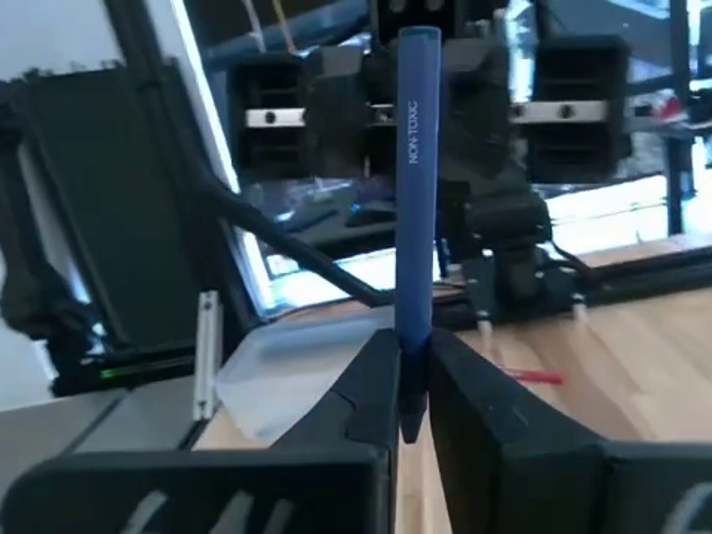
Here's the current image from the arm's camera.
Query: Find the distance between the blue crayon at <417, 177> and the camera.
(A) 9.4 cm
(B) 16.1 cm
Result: (A) 9.4 cm
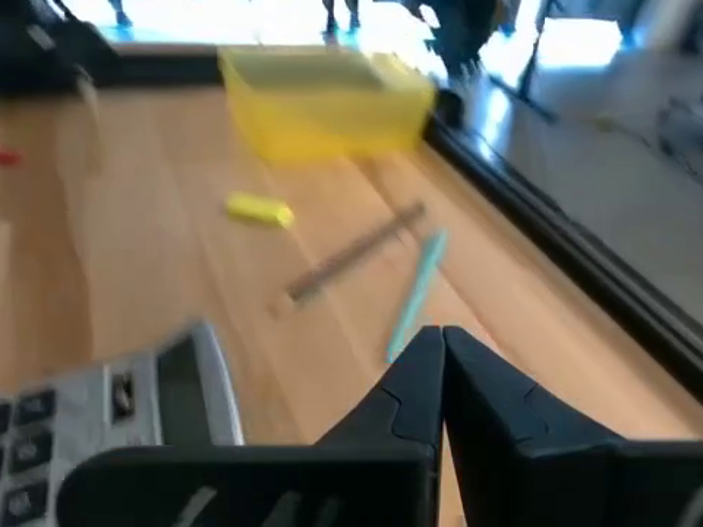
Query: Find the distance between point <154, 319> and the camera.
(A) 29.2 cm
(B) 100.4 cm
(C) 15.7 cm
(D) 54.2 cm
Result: (A) 29.2 cm
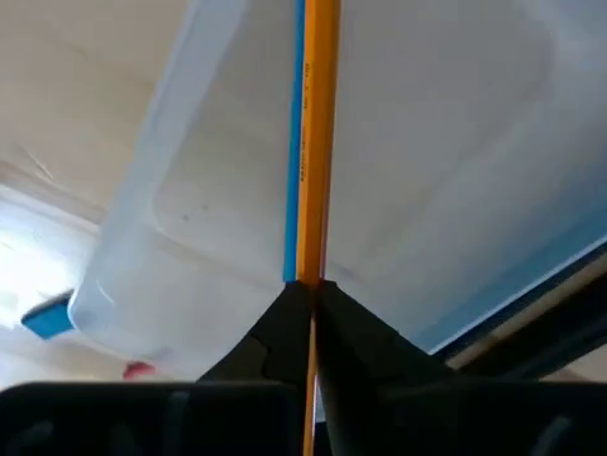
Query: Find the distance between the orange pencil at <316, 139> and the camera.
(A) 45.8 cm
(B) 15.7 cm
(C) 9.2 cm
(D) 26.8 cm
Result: (C) 9.2 cm
